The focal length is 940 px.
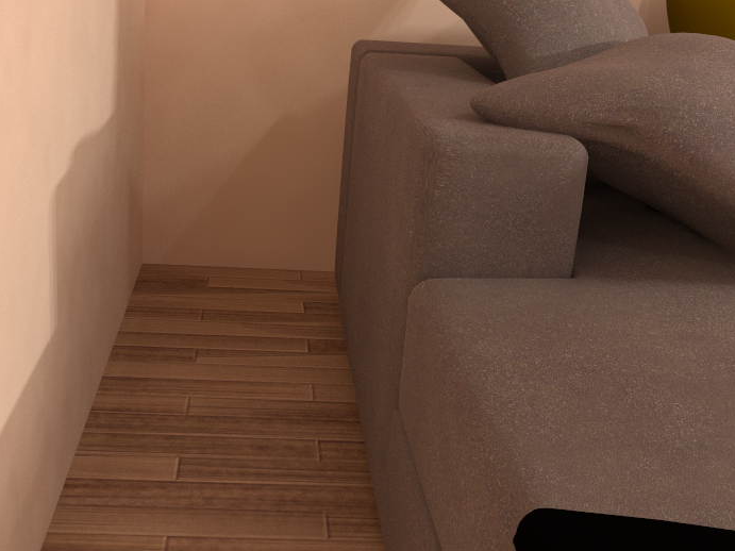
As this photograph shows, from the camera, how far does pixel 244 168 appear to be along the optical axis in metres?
2.85

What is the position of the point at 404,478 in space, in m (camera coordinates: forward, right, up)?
(1.44, 0.05, -0.30)

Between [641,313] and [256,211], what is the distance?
5.79 feet

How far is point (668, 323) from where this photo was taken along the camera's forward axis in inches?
50.1

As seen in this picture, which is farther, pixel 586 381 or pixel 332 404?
pixel 332 404

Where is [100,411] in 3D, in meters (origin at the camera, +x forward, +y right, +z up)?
(2.05, -0.59, -0.30)

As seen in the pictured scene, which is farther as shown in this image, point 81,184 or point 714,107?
point 81,184

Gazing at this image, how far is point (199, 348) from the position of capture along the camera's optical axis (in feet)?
7.85

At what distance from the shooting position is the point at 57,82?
5.02 feet

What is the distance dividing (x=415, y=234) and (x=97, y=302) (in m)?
0.92

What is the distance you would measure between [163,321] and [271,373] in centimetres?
41

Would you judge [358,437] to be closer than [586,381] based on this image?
No

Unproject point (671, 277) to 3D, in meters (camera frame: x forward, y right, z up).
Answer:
(1.47, 0.46, 0.00)

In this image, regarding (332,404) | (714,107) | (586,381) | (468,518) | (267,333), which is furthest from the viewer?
(267,333)

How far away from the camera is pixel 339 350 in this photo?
96.7 inches

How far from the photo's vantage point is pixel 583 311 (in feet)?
4.33

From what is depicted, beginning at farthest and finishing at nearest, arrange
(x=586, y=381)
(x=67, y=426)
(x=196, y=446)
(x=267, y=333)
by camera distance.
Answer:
(x=267, y=333)
(x=196, y=446)
(x=67, y=426)
(x=586, y=381)

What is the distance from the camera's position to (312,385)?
2258 mm

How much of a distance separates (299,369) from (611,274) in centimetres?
103

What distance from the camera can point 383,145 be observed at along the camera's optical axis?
1795mm

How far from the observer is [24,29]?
1.29 metres

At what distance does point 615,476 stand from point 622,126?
672 mm

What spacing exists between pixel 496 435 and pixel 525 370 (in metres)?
0.15
